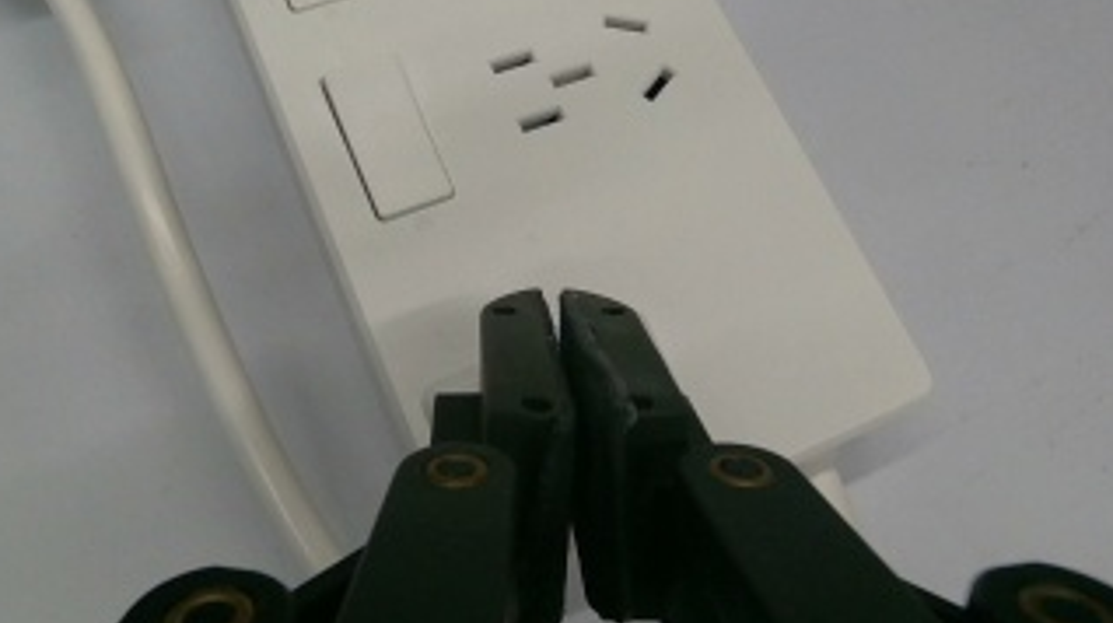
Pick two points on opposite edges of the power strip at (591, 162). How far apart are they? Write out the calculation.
True size: about 8.4 cm
Opposite edges: (338, 264), (767, 93)
Apparent size = sqrt((767 - 338)^2 + (264 - 93)^2) = 462 px
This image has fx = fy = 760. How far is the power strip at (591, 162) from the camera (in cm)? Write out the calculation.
Distance from the camera = focal length * true size / apparent size = 760 * 8.4 / 462 = 13.8 cm
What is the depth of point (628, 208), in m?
0.131
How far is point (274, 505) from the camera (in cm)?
11.8
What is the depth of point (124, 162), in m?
0.122
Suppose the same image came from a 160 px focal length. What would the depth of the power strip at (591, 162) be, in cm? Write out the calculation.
Distance from the camera = focal length * true size / apparent size = 160 * 8.4 / 462 = 2.9 cm
